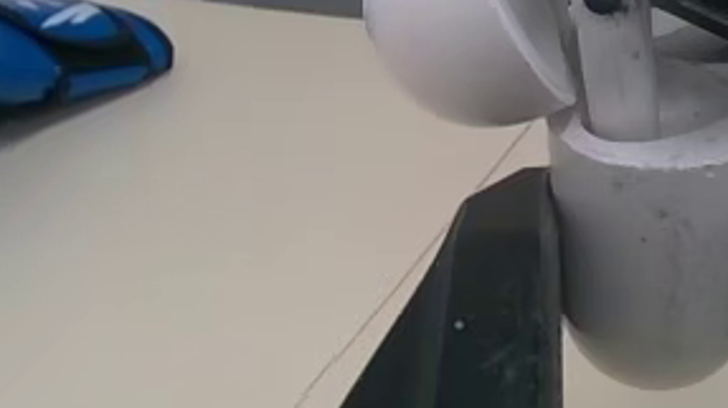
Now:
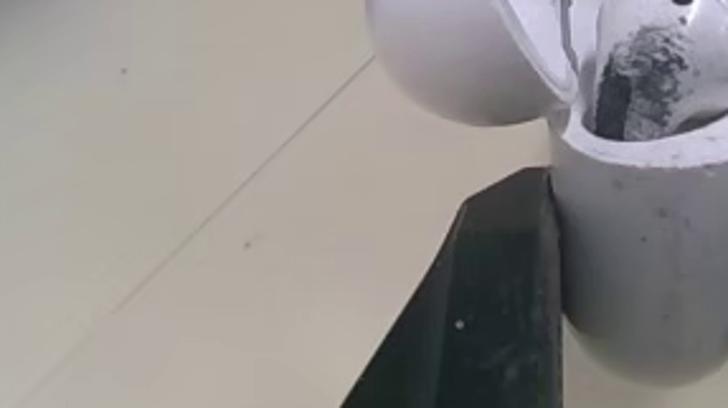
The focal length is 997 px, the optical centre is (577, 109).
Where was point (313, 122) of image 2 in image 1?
[371, 254]
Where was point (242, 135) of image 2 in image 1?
[297, 270]
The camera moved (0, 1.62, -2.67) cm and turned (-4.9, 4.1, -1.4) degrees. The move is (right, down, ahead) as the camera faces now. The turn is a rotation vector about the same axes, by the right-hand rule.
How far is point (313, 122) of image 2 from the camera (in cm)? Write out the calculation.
Match in image 1: (371, 254)
Lens distortion: small
Corrected for the turn = (371, 254) rotated by (4.9, -4.1, 1.4) degrees = (295, 164)
Parallax in y = 164 - 122 = 42 px
Pixels from centre = 164 - 109 = 55 px
Depth = (focal length · move down - pixels from centre · move ahead) / parallax = (997 · 1.62 - 55 · (-2.67)) / 42 = (1615.14 - (-146.85)) / 42 = 1761.99 / 42 = 42.0 cm
